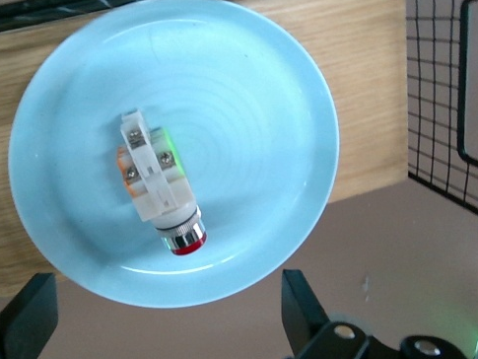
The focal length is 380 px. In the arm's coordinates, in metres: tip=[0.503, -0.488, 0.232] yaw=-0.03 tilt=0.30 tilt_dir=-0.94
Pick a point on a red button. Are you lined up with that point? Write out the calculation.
Red button: at (160, 183)
Going straight down, the gripper lands at: (160, 226)
Offset right in the picture ≈ 0.001 m
Offset up in the picture ≈ 0.028 m
Picture right, in the arm's axes = (cos(yaw), sin(yaw)) = (cos(-0.03), sin(-0.03)) = (1.000, -0.030)
Picture up, in the arm's axes = (-sin(yaw), cos(yaw)) = (0.030, 1.000)
Move = offset right × picture right + offset up × picture up = 0.001 × (1.000, -0.030) + 0.028 × (0.030, 1.000) = (0.002, 0.028) m
New position = tip + move = (0.503, -0.488) + (0.002, 0.028) = (0.505, -0.460) m
Length of the move = √(0.002² + 0.028²) = 0.028 m
Lined up (within 0.02 m)? 0.028 ≥ 0.02, so no
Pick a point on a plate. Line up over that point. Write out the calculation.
Plate: at (246, 121)
Going straight down, the gripper lands at: (160, 226)
Offset right in the picture ≈ 0.059 m
Offset up in the picture ≈ 0.044 m
Picture right, in the arm's axes = (cos(yaw), sin(yaw)) = (cos(-0.03), sin(-0.03)) = (1.000, -0.030)
Picture up, in the arm's axes = (-sin(yaw), cos(yaw)) = (0.030, 1.000)
Move = offset right × picture right + offset up × picture up = 0.059 × (1.000, -0.030) + 0.044 × (0.030, 1.000) = (0.060, 0.042) m
New position = tip + move = (0.503, -0.488) + (0.060, 0.042) = (0.563, -0.446) m
Length of the move = √(0.060² + 0.042²) = 0.073 m
Lined up before moving (within 0.02 m)? 0.073 ≥ 0.02, so no
